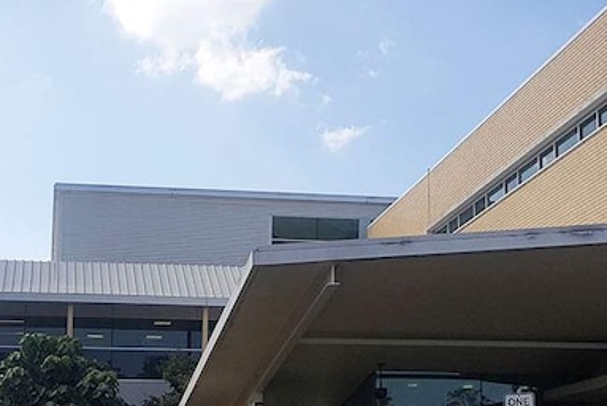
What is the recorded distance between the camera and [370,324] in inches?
804

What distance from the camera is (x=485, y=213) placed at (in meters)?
29.2

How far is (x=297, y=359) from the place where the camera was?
22.5m

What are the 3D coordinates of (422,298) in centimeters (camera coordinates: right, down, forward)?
(176, 142, 1896)

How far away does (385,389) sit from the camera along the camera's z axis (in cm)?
2283

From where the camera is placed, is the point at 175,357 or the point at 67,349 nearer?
the point at 67,349

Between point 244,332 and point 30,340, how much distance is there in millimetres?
12291

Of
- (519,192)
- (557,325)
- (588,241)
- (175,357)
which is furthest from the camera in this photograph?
(175,357)

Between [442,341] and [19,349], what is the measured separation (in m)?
13.9

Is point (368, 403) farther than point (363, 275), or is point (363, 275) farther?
point (368, 403)

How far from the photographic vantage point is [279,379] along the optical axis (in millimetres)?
24730

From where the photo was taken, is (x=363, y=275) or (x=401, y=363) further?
(x=401, y=363)

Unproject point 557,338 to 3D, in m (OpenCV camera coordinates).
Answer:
(4.22, 2.26, 21.29)

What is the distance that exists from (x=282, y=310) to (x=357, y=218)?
30144mm

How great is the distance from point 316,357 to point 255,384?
287 centimetres

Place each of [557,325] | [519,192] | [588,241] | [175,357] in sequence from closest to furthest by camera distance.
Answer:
1. [588,241]
2. [557,325]
3. [519,192]
4. [175,357]

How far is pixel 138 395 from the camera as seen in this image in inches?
1503

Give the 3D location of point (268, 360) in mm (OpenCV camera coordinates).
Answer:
(-631, 2856, 23259)

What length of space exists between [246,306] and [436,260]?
3309 millimetres

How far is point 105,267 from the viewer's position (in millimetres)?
40951

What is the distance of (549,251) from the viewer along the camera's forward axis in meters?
16.8

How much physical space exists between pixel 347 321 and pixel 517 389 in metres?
4.59

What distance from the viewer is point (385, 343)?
2120 cm
